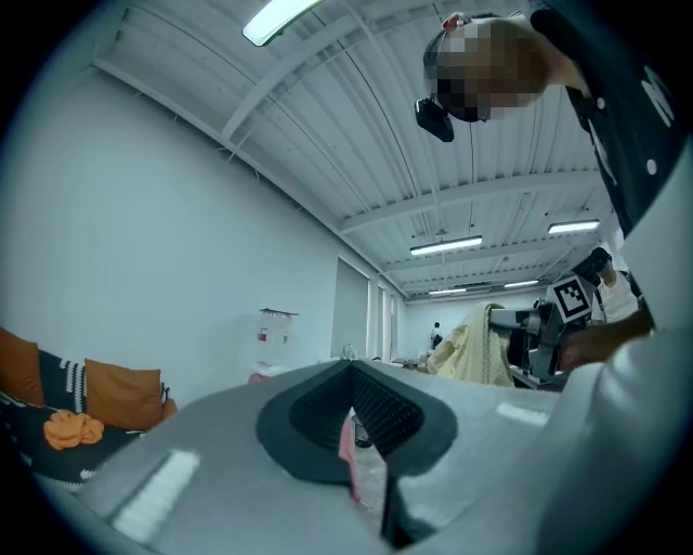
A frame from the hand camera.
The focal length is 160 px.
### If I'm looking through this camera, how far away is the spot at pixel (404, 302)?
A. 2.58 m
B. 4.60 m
B

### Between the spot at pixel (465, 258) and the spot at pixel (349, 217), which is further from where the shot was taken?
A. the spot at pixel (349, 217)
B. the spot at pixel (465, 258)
B

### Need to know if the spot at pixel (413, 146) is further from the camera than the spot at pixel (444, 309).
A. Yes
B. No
B

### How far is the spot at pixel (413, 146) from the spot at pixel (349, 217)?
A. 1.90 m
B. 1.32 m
B

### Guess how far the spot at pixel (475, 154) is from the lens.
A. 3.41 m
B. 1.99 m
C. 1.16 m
C

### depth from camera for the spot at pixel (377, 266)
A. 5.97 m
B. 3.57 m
B

